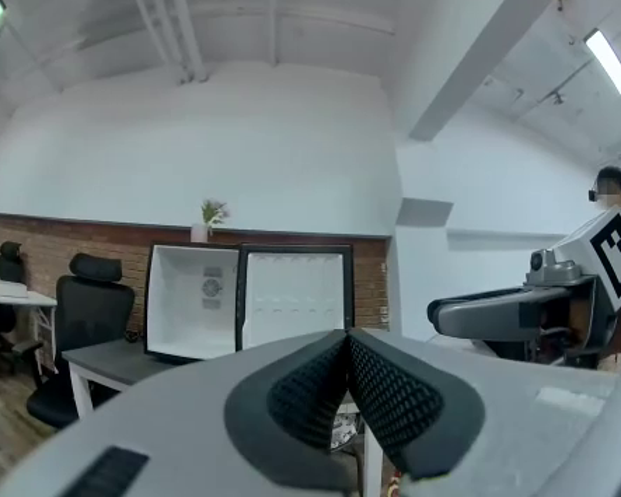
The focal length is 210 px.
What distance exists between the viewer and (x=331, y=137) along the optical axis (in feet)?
4.93

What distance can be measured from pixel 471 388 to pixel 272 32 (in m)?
2.27

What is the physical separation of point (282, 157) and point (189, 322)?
118.1cm

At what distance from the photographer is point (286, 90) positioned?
1575mm

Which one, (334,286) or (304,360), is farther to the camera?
(334,286)

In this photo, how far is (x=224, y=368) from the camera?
3.03 inches

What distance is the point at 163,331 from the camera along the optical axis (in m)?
0.86

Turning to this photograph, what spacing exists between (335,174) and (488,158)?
5.393 feet

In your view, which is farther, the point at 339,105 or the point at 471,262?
the point at 339,105

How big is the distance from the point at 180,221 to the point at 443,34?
2073 mm

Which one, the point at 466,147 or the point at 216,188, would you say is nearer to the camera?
the point at 216,188

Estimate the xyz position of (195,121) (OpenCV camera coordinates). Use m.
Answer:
(-0.978, -0.999, 1.486)

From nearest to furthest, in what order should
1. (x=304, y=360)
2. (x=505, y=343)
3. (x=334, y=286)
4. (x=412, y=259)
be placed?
(x=304, y=360) < (x=505, y=343) < (x=334, y=286) < (x=412, y=259)

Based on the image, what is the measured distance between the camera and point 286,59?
1608 mm

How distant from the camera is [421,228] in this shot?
53.29 inches

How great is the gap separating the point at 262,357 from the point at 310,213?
133.9 cm

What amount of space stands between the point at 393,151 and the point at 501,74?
5.849 ft

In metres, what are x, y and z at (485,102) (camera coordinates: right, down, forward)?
(2.045, -1.724, 1.623)

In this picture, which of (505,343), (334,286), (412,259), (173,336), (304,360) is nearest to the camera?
(304,360)

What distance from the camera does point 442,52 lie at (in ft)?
2.56

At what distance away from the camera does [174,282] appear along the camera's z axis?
970 millimetres

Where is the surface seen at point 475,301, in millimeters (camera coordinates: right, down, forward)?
(130, 47, 138)

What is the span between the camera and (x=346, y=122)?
5.049 ft
